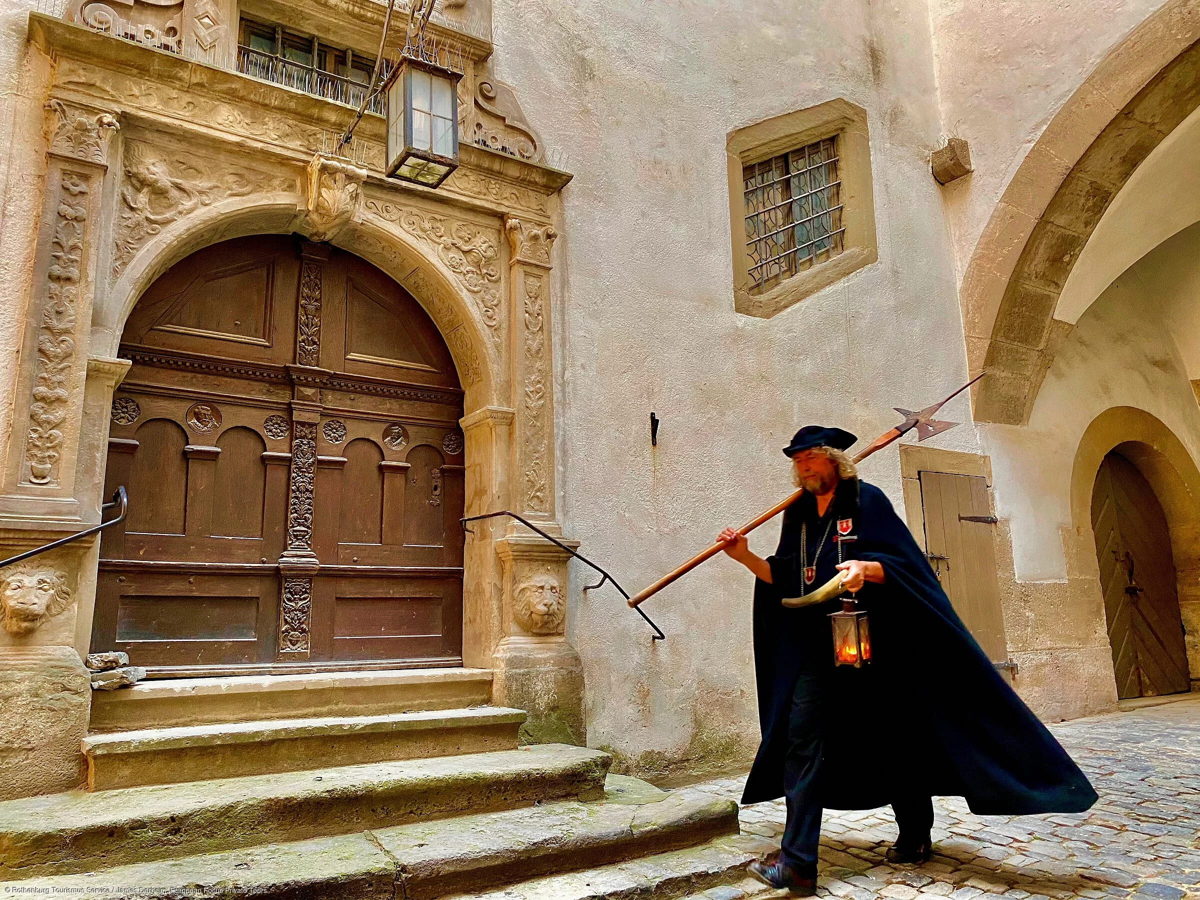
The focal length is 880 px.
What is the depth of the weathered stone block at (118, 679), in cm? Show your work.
Opposite edges: (90, 682), (146, 674)
True size: about 22.0 cm
Size in pixels = sqrt((146 - 90)^2 + (682 - 674)^2) = 57 px
Depth = focal length * true size / size in pixels = 880 * 22.0 / 57 = 339.6 cm
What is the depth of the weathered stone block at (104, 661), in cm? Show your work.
Opposite edges: (85, 663), (129, 658)
True size: about 17.4 cm
Size in pixels = sqrt((129 - 85)^2 + (663 - 658)^2) = 44 px
Depth = focal length * true size / size in pixels = 880 * 17.4 / 44 = 348.0 cm
